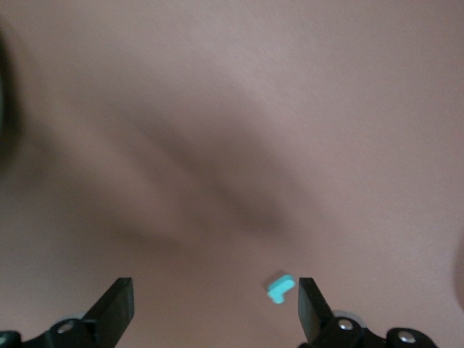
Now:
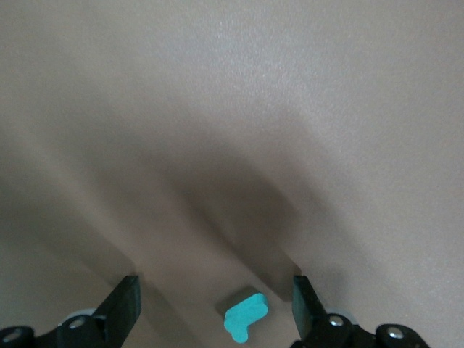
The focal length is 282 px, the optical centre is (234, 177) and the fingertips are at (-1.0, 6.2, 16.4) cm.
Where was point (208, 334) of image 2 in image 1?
[257, 300]
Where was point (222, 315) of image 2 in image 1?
[265, 288]
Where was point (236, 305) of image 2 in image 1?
[273, 282]
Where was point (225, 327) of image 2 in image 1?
[267, 294]
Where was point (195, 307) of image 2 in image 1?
[249, 285]
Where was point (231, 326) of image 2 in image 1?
[272, 294]
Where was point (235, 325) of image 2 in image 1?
[274, 293]
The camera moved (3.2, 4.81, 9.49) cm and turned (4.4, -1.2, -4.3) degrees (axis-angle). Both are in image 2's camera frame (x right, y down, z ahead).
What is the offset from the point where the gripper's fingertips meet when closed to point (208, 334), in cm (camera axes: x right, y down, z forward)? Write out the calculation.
In image 1: (257, 300)
Lens distortion: small
With the camera's turn undone = (257, 300) rotated by (-4.4, 1.2, 4.3) degrees = (253, 329)
Parallax in x = 253 − 208 = 45 px
Pixels from centre = 253 − 234 = 19 px
Depth = (focal length × move right − pixels from centre × move ahead) / parallax = (282 × 3.2 − 19 × 9.49) / 45 = (902.4 − 180.31) / 45 = 722.09 / 45 = 16.0 cm
Right of the camera = (x − centre x) × depth / focal length = (208 − 234) × 16.0 / 282 = -1.5 cm
Down from the camera = (y − centre y) × depth / focal length = (334 − 177) × 16.0 / 282 = 8.9 cm
From the fingertips = (right, down, depth) − fingertips = (-1.5, 8.9, 16.0) − (-1.0, 6.2, 16.4) = (-0.5, 2.7, -0.4) cm
Would the fingertips close on that exact spot? no
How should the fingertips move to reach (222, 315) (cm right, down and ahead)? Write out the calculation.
In image 1: (265, 288)
Lens distortion: small
With the camera's turn undone = (265, 288) rotated by (-4.4, 1.2, 4.3) degrees = (263, 316)
Parallax in x = 263 − 222 = 41 px
Pixels from centre = 263 − 234 = 29 px
Depth = (focal length × move right − pixels from centre × move ahead) / parallax = (282 × 3.2 − 29 × 9.49) / 41 = (902.4 − 275.21) / 41 = 627.19 / 41 = 15.3 cm
Right of the camera = (x − centre x) × depth / focal length = (222 − 234) × 15.3 / 282 = -0.7 cm
Down from the camera = (y − centre y) × depth / focal length = (315 − 177) × 15.3 / 282 = 7.5 cm
From the fingertips = (right, down, depth) − fingertips = (-0.7, 7.5, 15.3) − (-1.0, 6.2, 16.4) = (0.3, 1.3, -1.1) cm
Would the fingertips close on that exact spot? maybe
